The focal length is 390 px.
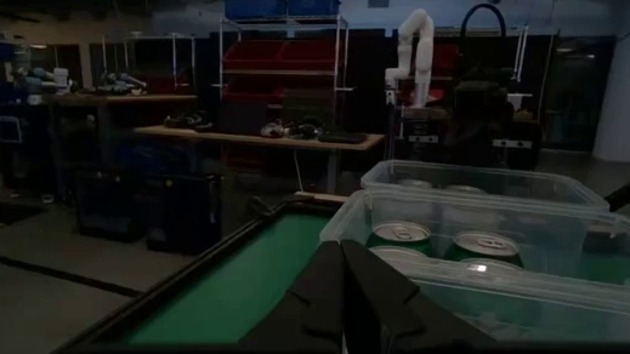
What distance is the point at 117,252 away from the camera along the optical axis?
2.553 m

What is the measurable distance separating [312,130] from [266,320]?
2726mm

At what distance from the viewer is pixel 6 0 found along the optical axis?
4625mm

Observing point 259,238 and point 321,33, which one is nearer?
point 259,238

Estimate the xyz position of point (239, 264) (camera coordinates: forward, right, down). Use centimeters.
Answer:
(57.2, -11.2, 13.0)

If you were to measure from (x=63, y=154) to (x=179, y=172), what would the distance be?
128.1cm

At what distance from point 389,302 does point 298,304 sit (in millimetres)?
16

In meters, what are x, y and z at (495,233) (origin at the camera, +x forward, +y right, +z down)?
(0.372, 0.169, 0.053)

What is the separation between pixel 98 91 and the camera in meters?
3.328

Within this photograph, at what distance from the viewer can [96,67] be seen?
4627 mm

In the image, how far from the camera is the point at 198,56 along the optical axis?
432.4cm

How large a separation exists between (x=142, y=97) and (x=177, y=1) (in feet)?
5.617

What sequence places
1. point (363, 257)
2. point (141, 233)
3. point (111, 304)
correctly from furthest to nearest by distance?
point (141, 233) → point (111, 304) → point (363, 257)

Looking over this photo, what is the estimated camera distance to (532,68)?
13.232ft

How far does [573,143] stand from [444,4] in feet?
7.015

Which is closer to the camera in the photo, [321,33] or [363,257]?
[363,257]

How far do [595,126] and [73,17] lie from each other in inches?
240.81

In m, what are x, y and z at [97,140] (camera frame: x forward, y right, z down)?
(3.180, -1.801, -0.306)

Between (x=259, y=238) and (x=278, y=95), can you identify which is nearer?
(x=259, y=238)

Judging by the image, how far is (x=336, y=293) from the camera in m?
0.072

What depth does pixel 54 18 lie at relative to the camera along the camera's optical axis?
461.8 centimetres

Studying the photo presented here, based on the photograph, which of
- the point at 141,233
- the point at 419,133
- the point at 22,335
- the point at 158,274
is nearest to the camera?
the point at 419,133

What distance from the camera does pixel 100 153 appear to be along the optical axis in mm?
3133
